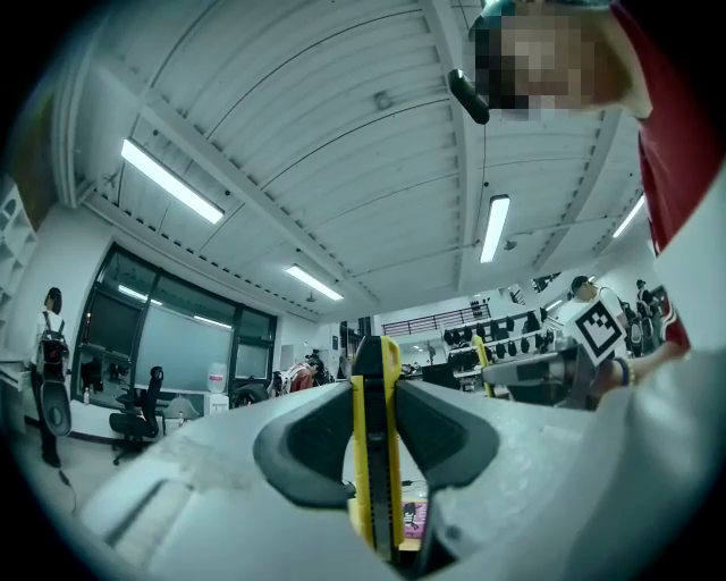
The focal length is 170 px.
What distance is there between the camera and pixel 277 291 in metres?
3.279

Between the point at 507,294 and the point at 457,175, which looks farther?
the point at 507,294

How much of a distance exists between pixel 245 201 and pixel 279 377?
184.0 cm

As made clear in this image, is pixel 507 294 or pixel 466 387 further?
pixel 507 294

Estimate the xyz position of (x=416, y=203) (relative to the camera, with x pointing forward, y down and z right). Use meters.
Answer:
(1.706, -1.005, 0.543)

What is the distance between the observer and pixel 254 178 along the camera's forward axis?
1.265 m

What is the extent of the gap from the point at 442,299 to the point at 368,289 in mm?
1626

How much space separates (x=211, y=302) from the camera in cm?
246.7

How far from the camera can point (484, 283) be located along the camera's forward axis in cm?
321.2

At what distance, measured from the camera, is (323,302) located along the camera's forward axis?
3950 mm

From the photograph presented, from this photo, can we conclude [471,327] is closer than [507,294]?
Yes

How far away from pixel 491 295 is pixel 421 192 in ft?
20.381

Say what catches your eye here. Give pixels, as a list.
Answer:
- yellow-and-black knife [378, 397]

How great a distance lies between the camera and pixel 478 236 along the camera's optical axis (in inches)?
83.65

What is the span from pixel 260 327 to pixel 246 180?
3.020m

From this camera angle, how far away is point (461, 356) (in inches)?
99.63

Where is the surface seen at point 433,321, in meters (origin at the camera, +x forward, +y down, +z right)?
(5.812, 0.945, 2.363)

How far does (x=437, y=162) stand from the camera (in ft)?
4.180
